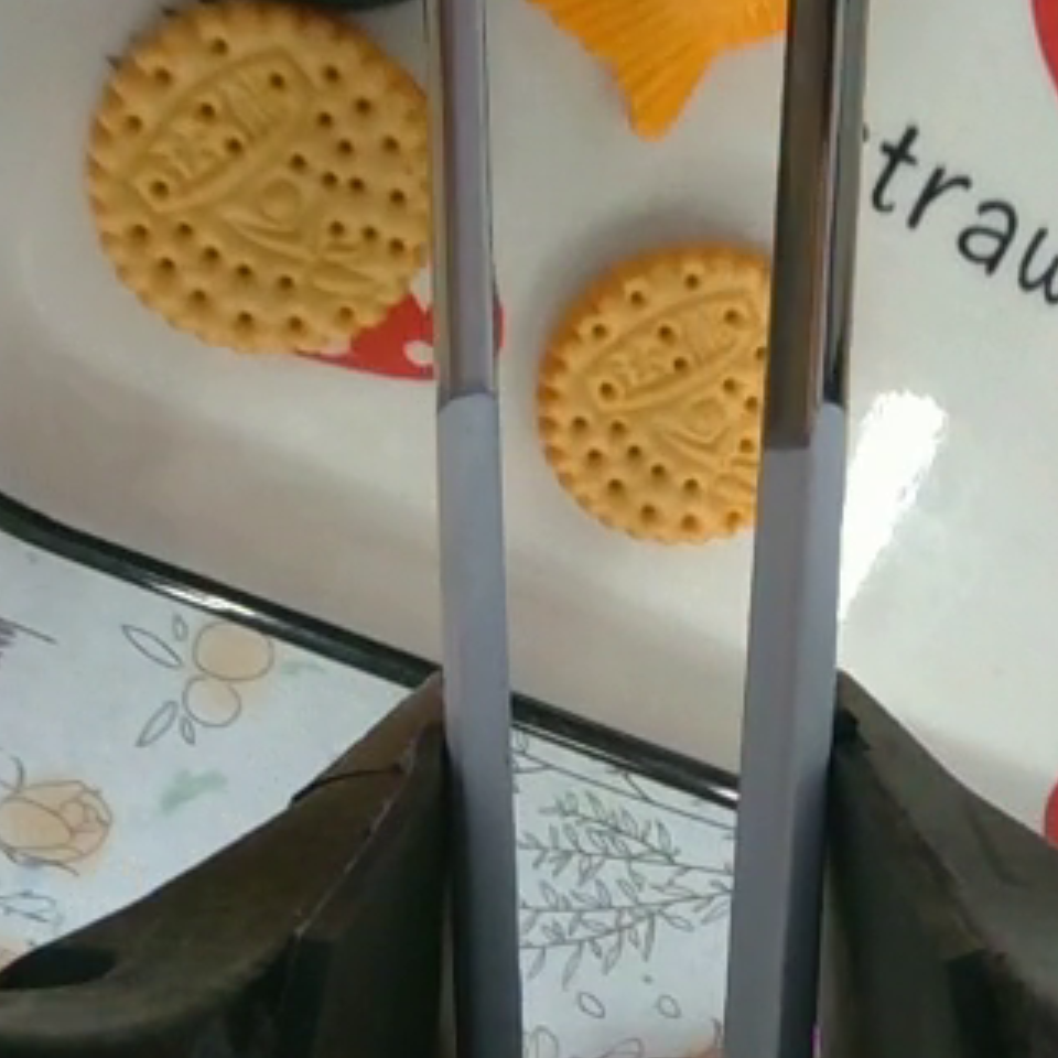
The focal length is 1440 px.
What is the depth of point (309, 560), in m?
0.23
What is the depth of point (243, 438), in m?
0.22
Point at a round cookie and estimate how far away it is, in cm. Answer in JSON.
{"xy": [656, 395], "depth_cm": 21.9}
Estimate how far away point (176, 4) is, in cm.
19.8
